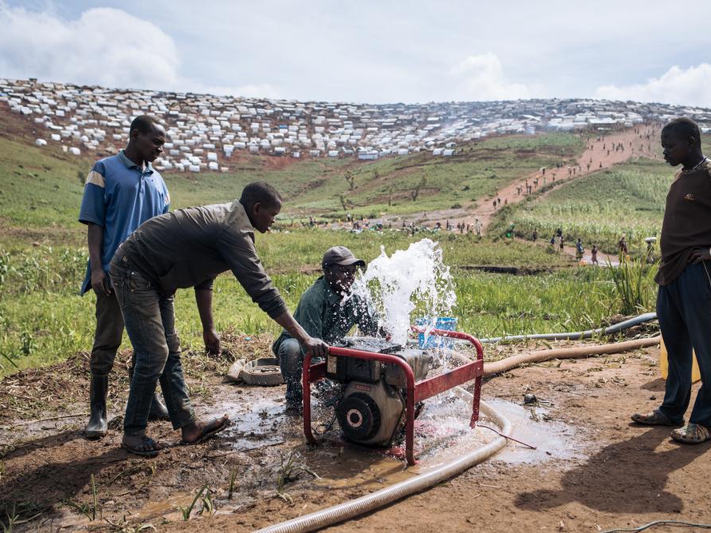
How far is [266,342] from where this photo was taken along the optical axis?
7.12 meters

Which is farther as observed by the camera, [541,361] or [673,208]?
[541,361]

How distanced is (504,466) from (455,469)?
1.39 feet

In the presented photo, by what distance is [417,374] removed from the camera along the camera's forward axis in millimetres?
3960

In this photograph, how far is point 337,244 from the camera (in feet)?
75.1

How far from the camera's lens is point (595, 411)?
477cm

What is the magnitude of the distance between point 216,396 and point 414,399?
98.3 inches

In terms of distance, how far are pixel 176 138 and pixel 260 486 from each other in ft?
241

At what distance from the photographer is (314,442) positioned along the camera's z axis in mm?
4081

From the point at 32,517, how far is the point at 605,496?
10.3 feet

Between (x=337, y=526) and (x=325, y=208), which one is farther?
(x=325, y=208)

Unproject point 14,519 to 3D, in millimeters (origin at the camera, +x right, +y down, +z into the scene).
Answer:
(-1789, 1332, 3113)

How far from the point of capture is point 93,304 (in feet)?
31.6

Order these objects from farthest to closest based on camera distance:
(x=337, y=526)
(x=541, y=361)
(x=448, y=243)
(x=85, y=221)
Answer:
(x=448, y=243), (x=541, y=361), (x=85, y=221), (x=337, y=526)

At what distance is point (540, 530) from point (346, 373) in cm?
153

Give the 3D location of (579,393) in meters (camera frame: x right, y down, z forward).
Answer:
(2.05, 1.16, 5.27)

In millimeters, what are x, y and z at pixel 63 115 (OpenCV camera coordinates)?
(-34013, -17629, 68917)

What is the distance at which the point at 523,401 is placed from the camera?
16.9ft

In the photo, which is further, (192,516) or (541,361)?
(541,361)

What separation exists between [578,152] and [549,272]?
44.6 m

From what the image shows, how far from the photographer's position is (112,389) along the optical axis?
17.8ft

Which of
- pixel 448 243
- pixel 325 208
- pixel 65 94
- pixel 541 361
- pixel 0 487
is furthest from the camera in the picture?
pixel 65 94

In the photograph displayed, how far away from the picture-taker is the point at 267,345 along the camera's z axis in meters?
7.00
